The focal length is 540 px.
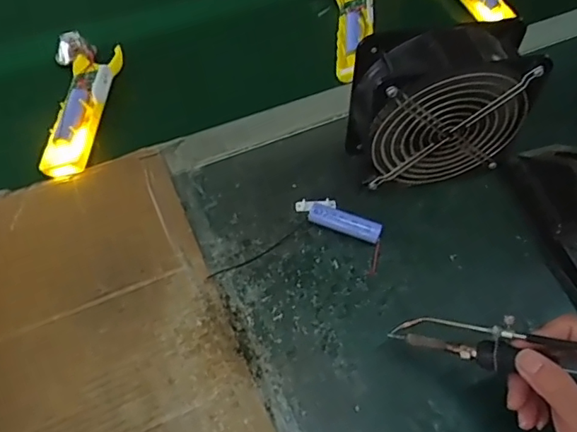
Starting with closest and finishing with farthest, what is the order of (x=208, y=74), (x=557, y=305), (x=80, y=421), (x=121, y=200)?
(x=80, y=421), (x=557, y=305), (x=121, y=200), (x=208, y=74)

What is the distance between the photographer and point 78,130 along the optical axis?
508mm

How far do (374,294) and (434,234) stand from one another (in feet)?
0.266

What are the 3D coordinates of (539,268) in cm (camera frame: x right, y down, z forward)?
(22.0, 4.6, 46.0)

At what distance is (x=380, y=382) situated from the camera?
1.366 ft

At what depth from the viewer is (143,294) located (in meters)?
0.448

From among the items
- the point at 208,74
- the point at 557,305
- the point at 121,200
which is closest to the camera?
the point at 557,305

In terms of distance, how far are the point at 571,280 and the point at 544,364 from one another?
0.135 meters

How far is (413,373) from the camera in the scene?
0.424 metres

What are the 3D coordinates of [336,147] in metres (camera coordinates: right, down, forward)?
(0.045, -0.065, 0.505)

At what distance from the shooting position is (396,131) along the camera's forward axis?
1.391 ft

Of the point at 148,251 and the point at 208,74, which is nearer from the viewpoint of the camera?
the point at 148,251

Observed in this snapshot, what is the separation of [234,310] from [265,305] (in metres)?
0.025

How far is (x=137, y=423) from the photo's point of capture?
392 millimetres

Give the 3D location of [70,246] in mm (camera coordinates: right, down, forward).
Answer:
(-182, 24, 468)

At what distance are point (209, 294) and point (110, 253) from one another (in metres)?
0.092

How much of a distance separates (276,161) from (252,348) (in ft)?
0.598

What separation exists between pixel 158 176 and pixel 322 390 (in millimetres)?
238

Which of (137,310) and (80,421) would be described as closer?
(80,421)

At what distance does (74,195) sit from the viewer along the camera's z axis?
1.594 feet

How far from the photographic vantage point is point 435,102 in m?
0.403

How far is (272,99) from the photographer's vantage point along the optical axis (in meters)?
0.686
